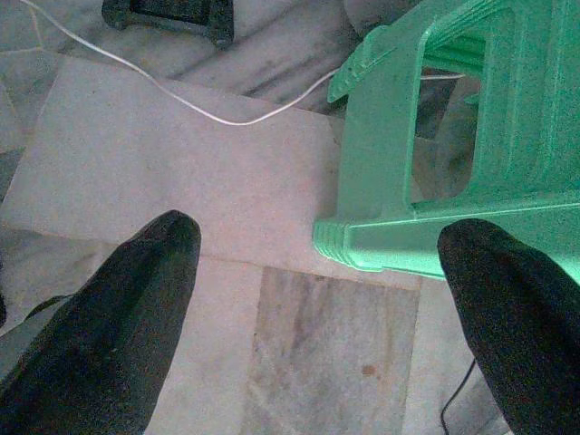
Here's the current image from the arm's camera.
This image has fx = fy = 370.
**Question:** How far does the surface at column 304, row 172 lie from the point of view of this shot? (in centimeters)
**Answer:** 70.3cm

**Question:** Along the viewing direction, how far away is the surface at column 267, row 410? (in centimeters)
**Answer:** 69.5cm

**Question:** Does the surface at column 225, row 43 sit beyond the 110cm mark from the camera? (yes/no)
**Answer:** no

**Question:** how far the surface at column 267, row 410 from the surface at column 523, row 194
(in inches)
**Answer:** 23.7in

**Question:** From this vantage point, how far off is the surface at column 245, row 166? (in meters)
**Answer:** 0.685m

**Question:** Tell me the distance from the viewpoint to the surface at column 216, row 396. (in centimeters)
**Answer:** 67.6cm

